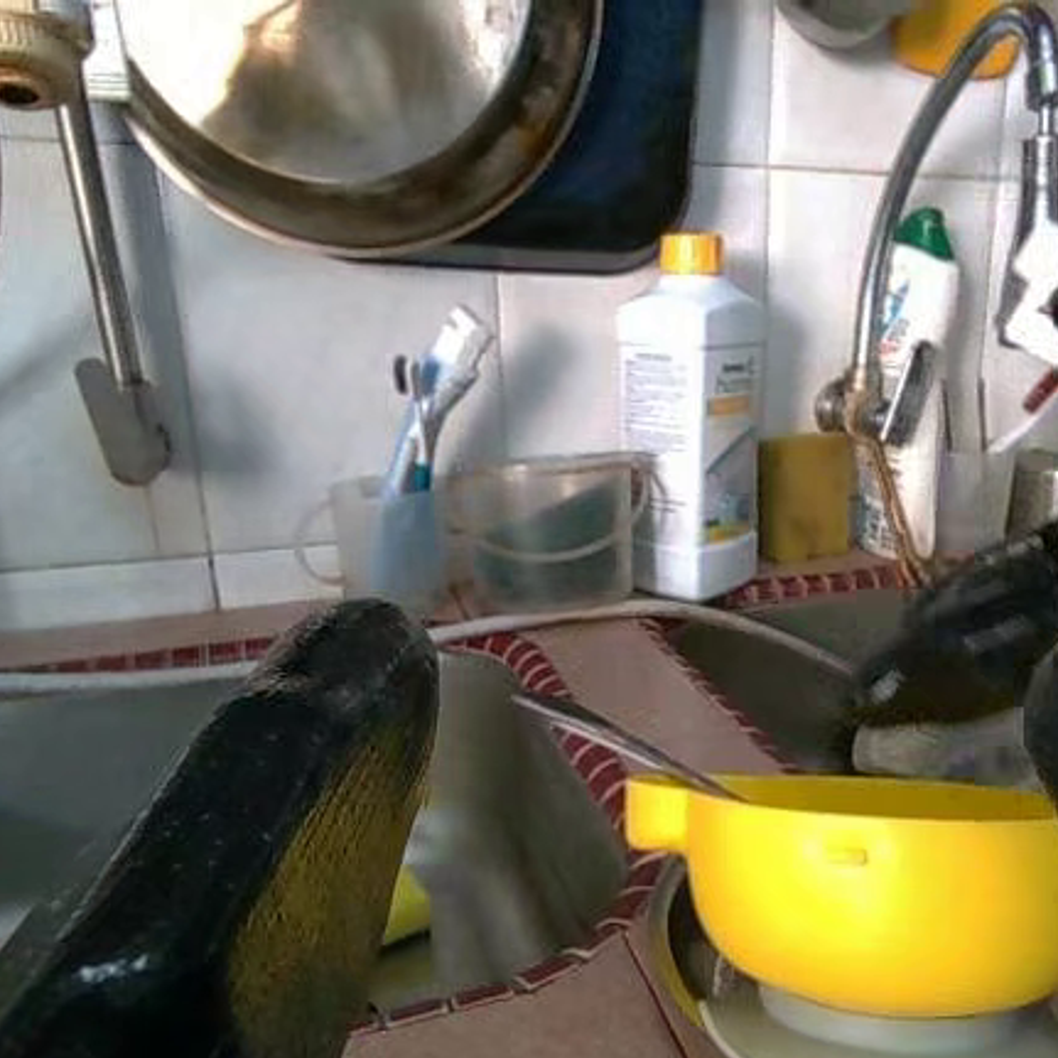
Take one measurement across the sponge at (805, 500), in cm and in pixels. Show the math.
True span ≈ 9.3 cm
Endpoints: (805, 435), (805, 558)
Apparent span = 558 − 435 = 123 px
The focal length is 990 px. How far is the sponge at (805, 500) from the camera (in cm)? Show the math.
Distance = focal length × true span / apparent span = 990 × 9.3 / 123 = 74.9 cm
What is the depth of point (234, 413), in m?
0.613
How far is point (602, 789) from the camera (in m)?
0.435
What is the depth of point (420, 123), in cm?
53.0
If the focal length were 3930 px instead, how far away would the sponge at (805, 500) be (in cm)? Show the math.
Distance = focal length × true span / apparent span = 3930 × 9.3 / 123 = 297.1 cm
